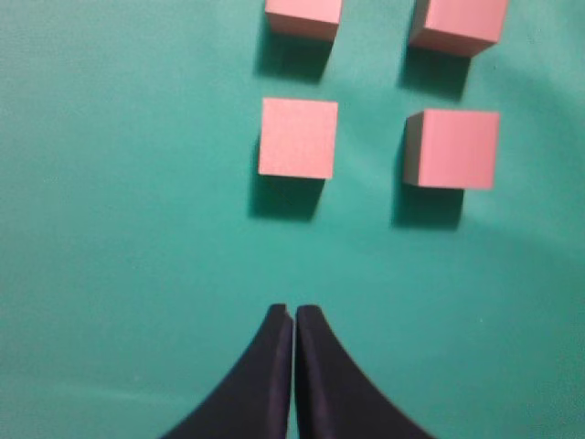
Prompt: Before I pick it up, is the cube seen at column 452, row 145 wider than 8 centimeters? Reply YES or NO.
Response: NO.

